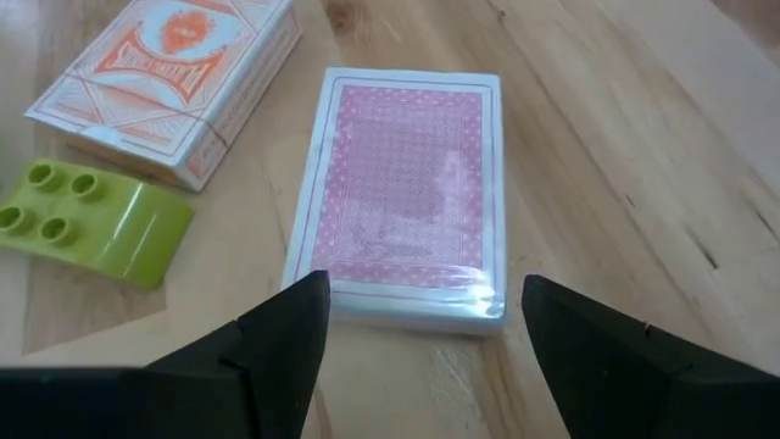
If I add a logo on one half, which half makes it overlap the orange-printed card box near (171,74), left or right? left
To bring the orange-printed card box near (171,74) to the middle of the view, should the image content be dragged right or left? right
